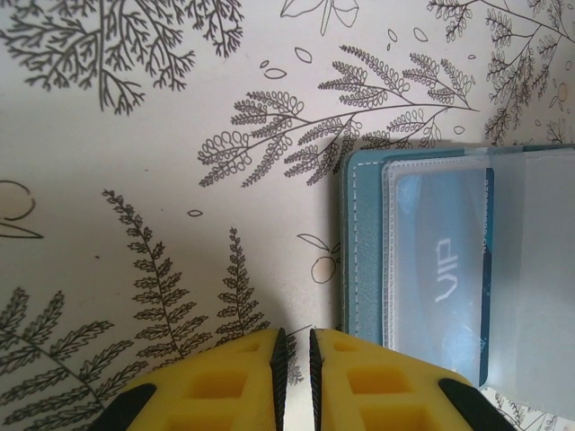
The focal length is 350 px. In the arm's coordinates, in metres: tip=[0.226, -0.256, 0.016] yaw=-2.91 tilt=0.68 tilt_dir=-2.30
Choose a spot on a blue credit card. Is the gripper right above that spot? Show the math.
Blue credit card: pixel (440, 269)
Spot straight below the gripper: (290, 339)
Error right in the image: about 0.051 m
Error up in the image: about 0.015 m
Image right, in the arm's axes = (cos(yaw), sin(yaw)) = (cos(-2.91), sin(-2.91)) = (-0.973, -0.230)
Image up, in the arm's axes = (-sin(yaw), cos(yaw)) = (0.230, -0.973)
Move = error right * image right + error up * image up = 0.051 * (-0.973, -0.230) + 0.015 * (0.230, -0.973) = (-0.046, -0.026) m
New position = tip + move = (0.226, -0.256) + (-0.046, -0.026) = (0.180, -0.282) m
Distance to move = sqrt((-0.046)^2 + (-0.026)^2) = 0.053 m
Lined up (within 0.02 m)? 0.053 >= 0.02, so no
